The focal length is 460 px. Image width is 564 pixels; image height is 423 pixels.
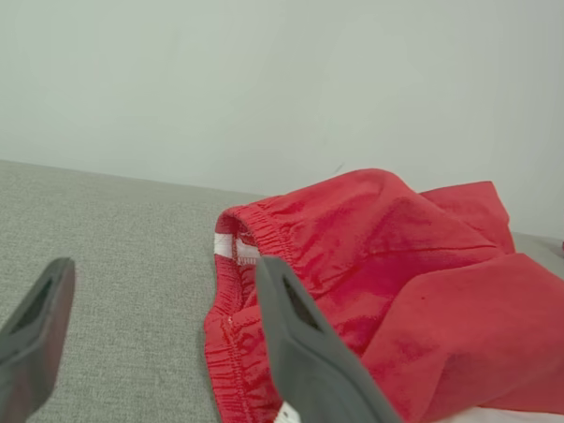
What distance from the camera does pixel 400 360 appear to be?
210mm

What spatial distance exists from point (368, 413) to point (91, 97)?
0.564 m

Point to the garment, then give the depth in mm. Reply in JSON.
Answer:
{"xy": [458, 353], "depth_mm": 210}

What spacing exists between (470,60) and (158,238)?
19.78 inches

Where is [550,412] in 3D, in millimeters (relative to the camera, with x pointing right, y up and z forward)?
(127, -98, 253)

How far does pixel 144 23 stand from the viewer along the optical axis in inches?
20.84

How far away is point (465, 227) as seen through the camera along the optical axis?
0.273 meters

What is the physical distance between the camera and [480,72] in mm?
666

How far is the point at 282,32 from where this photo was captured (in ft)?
1.895

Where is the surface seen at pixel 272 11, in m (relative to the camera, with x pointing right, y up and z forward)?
(-0.013, 0.238, 0.566)

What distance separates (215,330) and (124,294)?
0.212 ft

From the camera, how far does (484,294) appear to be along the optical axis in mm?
241

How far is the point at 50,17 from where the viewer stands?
49.7 cm

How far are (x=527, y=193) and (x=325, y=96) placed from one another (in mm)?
343

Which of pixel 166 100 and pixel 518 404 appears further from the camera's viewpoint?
pixel 166 100

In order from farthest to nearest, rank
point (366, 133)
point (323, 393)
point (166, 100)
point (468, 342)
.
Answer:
point (366, 133)
point (166, 100)
point (468, 342)
point (323, 393)

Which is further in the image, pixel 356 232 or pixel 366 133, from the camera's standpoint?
pixel 366 133

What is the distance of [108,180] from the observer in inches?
16.25
